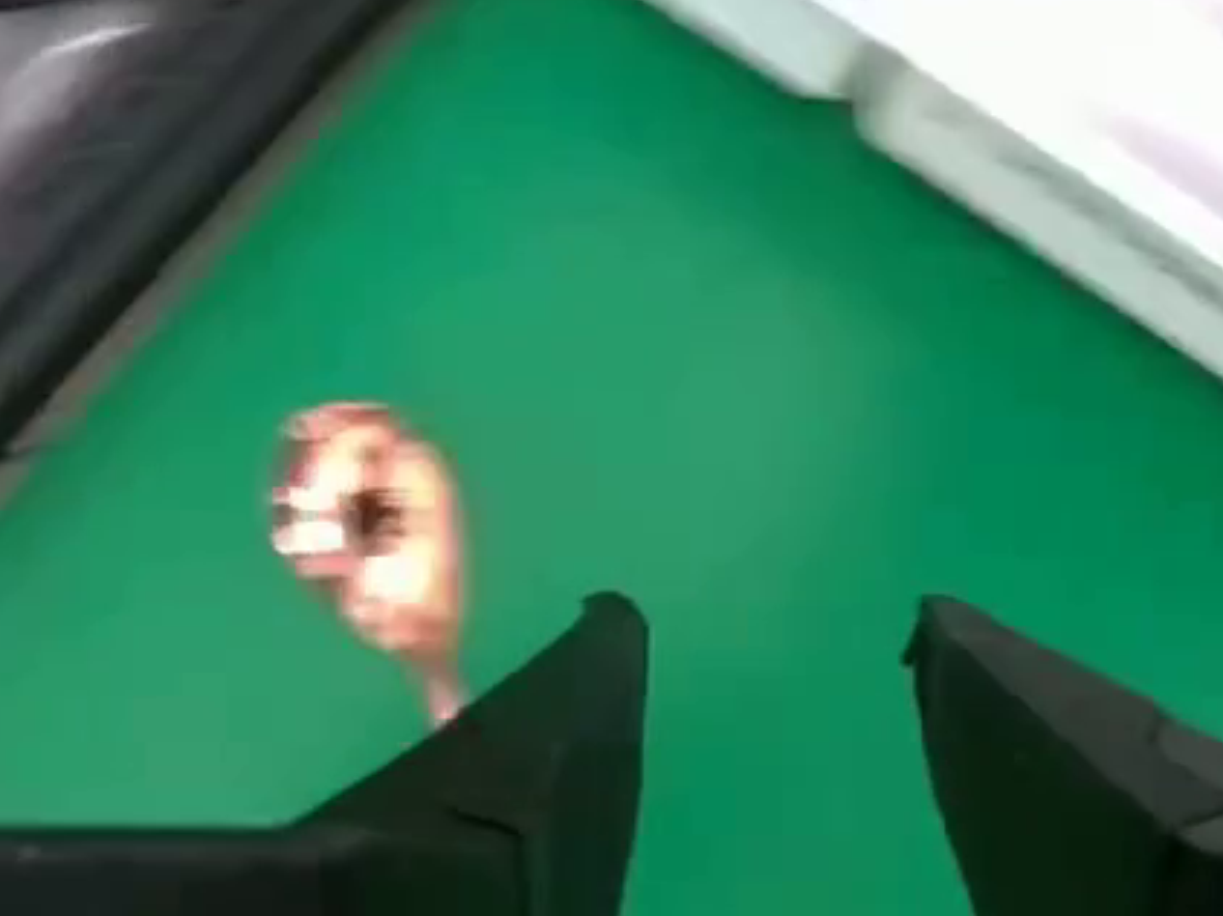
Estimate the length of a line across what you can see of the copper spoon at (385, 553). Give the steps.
True size ≈ 3.6 cm
Edge pixels: (333, 602), (452, 492)
Apparent size = sqrt((452 - 333)^2 + (602 - 492)^2) = 162 px
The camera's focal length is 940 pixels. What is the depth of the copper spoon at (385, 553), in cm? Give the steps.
Distance from the camera = focal length * true size / apparent size = 940 * 3.6 / 162 = 20.9 cm
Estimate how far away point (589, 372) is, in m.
0.234
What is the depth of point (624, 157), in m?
0.251
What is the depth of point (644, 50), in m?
0.260
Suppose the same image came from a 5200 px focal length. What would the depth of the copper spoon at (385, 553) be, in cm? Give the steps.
Distance from the camera = focal length * true size / apparent size = 5200 * 3.6 / 162 = 115.6 cm
